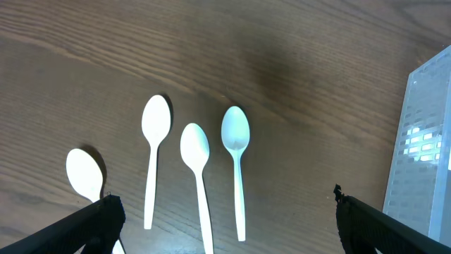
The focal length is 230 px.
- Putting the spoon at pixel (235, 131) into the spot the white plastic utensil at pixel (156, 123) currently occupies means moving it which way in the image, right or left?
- Left.
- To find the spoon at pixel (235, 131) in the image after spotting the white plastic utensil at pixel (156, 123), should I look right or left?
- Right.
